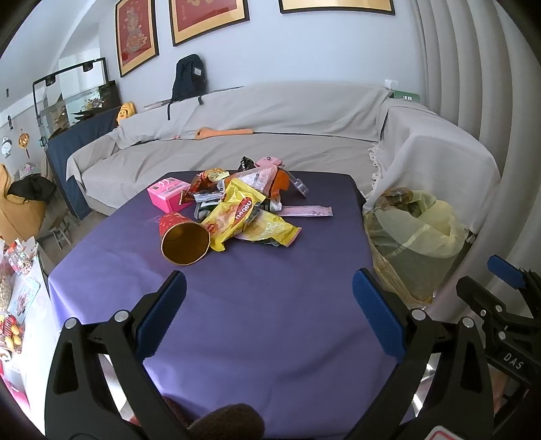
estimated depth of the pink box at (167,194): 401 millimeters
camera depth of the dark backpack at (187,78): 1169 millimeters
the red paper cup at (184,240) distance to camera: 299 millimeters
the pink box at (167,194) / the pink strip wrapper at (306,211) distance: 284 millimeters
the pink strip wrapper at (306,211) depth: 362 millimeters
the grey cover at (271,141) → the purple table at (257,305) length: 800 millimeters
the grey cover at (271,141) z-depth: 895 millimeters
